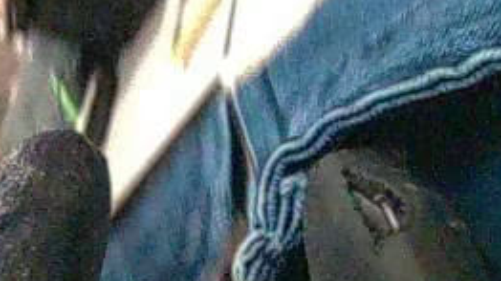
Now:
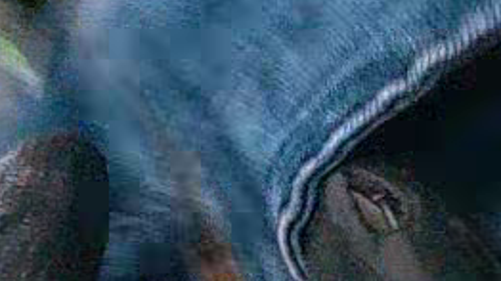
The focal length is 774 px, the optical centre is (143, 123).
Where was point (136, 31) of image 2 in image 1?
hidden
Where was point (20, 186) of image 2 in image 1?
on the gripper
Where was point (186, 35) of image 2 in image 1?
hidden
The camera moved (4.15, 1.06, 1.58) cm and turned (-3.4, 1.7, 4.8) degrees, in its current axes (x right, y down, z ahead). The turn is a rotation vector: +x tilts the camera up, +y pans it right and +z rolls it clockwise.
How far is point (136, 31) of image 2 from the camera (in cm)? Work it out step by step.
Match in image 1: hidden, so can't triangulate
Depth ≈ 15.6 cm
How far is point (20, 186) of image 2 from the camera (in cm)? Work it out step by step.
Match in image 1: it moves with the camera, so can't triangulate
Depth ≈ 7.7 cm
